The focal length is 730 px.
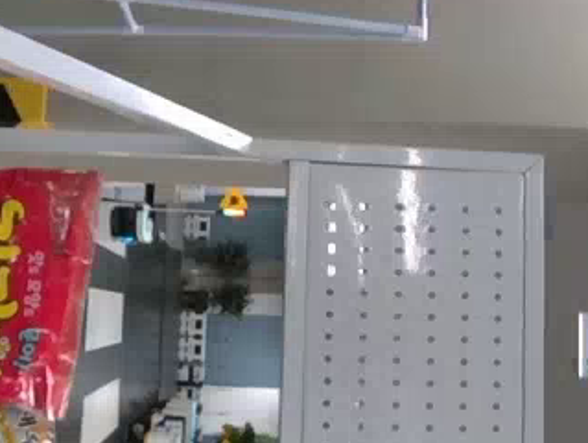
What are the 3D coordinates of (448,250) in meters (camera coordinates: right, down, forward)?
(0.113, 0.022, 0.546)

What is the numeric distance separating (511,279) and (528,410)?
96mm

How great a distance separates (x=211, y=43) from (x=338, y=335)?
46.29 inches

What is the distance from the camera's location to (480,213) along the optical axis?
55.3cm

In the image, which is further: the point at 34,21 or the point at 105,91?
the point at 34,21

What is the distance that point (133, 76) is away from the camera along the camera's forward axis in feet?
5.140

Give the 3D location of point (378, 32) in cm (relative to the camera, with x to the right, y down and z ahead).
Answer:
(15.1, -34.2, 135.3)

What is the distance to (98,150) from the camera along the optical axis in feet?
1.726

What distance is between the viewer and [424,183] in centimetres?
55.0

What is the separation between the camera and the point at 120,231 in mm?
4372

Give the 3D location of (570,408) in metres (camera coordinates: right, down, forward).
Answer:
(0.913, 0.624, 2.447)

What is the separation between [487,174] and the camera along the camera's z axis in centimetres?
55.9

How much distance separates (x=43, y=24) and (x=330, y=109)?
24.88 inches

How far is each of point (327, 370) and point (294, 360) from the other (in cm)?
2.5

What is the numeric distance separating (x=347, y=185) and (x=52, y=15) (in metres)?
1.172

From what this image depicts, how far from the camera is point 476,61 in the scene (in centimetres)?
162.0

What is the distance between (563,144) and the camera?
1.737 meters

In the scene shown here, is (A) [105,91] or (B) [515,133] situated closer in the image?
(A) [105,91]

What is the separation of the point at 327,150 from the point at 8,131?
0.235 m

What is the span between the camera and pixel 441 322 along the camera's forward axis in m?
0.538

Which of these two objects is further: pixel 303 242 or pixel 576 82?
pixel 576 82
